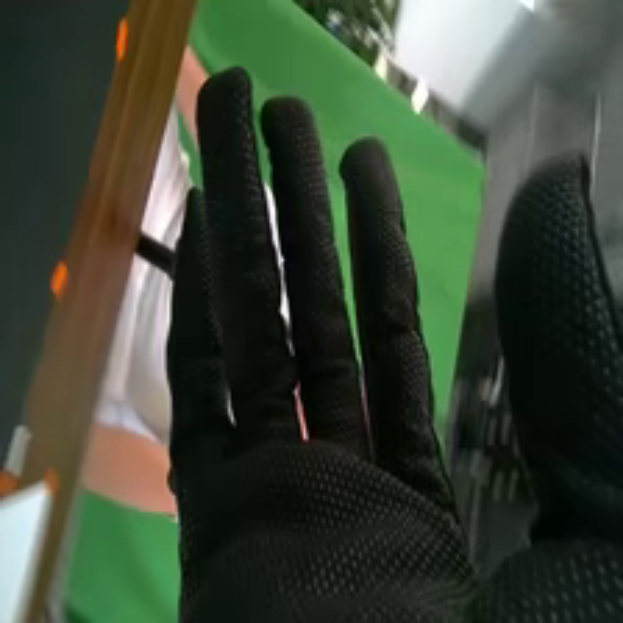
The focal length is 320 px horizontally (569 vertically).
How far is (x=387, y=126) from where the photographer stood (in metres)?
1.348

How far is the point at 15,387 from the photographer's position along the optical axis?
265 millimetres

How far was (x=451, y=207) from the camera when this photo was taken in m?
1.357

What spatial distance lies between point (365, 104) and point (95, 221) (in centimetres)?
119.7

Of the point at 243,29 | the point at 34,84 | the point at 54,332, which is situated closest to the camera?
the point at 34,84

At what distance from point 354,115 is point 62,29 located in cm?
119.8

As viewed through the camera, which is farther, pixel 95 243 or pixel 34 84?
pixel 95 243

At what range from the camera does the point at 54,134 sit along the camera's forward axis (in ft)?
0.810

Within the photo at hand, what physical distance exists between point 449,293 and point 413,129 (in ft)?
1.407

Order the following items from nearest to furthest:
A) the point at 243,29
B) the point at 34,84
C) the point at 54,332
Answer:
the point at 34,84
the point at 54,332
the point at 243,29

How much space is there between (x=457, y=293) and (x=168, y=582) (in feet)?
4.665

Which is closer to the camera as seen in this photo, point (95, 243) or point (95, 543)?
point (95, 243)

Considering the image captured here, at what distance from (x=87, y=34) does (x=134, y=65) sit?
0.234 ft

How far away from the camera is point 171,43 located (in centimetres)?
39.8

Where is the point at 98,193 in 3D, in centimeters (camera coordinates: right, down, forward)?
(-21.8, -6.6, 31.5)

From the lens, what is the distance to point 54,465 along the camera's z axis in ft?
1.141

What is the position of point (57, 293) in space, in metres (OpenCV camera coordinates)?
(-0.238, -0.008, 0.288)

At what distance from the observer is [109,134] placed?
12.33 inches

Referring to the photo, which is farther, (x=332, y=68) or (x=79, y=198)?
(x=332, y=68)

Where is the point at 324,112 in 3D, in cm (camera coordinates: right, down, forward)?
(3.9, -46.2, 130.9)

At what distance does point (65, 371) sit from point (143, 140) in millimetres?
169

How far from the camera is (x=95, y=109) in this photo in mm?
288

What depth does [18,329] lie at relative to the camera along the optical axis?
0.254 m
